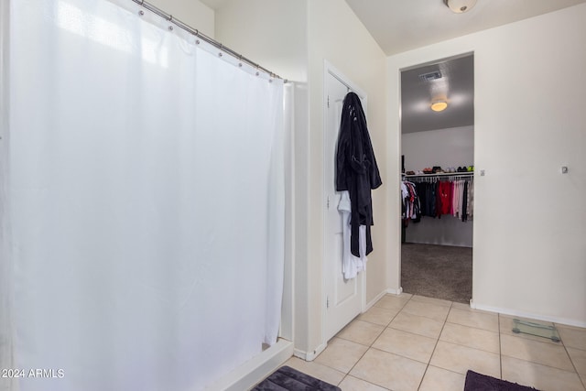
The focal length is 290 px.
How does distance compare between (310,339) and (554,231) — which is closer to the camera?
(310,339)

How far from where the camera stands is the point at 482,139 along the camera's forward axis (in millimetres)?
2688

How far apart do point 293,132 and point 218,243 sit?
0.88 meters

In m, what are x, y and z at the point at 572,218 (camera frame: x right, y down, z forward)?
(2.27, 0.19, 2.36)

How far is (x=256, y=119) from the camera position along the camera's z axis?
1.73 m

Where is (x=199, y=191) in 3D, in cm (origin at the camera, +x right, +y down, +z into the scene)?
(-46, -2, 142)

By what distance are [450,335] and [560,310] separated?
1048 mm

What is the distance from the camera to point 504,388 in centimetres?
156

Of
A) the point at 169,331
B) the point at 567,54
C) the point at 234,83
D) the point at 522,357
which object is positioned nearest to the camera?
the point at 169,331

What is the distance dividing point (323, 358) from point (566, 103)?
2773 millimetres

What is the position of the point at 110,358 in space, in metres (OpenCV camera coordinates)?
(-0.70, 0.62, 1.11)

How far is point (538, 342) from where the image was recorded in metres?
2.09

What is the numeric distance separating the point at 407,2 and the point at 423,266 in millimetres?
3412

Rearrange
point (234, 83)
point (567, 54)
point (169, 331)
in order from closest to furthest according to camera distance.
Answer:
point (169, 331) < point (234, 83) < point (567, 54)

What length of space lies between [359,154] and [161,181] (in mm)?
1380

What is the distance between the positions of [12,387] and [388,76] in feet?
11.5

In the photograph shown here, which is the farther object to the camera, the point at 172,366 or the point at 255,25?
the point at 255,25

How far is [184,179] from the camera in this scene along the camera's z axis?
1346 millimetres

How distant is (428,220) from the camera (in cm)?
626

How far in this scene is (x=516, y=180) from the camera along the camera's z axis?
8.35ft

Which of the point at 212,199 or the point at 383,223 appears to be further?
the point at 383,223

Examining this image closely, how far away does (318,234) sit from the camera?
197 centimetres

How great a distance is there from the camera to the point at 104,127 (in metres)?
1.08
